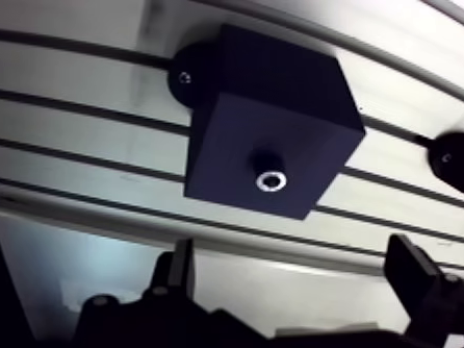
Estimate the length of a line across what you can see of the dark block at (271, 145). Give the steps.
True span ≈ 9.7 cm
Edges: (253, 209), (300, 48)
Apparent span = √((300 − 253)² + (209 − 48)²) = 168 px
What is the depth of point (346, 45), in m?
0.223
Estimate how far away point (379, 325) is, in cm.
53.2
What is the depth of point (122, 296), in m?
0.456
